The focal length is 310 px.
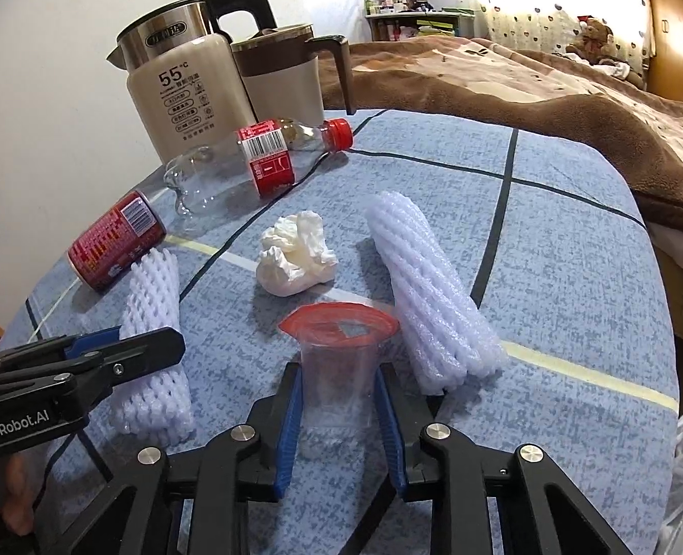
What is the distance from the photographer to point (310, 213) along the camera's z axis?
153mm

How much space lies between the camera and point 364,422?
11.2 centimetres

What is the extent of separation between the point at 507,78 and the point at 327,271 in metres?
0.908

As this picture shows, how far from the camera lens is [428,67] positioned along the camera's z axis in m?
0.730

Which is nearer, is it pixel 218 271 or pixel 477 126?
pixel 218 271

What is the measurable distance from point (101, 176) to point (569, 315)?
4.426ft

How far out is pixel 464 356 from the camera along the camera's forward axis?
101 mm

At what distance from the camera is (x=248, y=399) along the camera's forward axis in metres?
0.130

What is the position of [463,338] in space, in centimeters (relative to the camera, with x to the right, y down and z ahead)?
(4.4, 2.2, 10.6)

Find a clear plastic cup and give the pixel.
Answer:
(336,376)

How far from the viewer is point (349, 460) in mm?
106

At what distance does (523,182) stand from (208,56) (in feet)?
1.111

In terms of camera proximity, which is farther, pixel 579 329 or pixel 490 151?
pixel 490 151

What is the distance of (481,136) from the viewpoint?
0.885ft

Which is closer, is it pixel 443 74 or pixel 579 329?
pixel 579 329

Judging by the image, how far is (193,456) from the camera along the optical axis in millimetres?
67

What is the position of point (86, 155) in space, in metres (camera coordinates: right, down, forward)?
(-0.936, -0.473, 0.804)

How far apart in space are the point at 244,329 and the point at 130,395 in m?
0.069
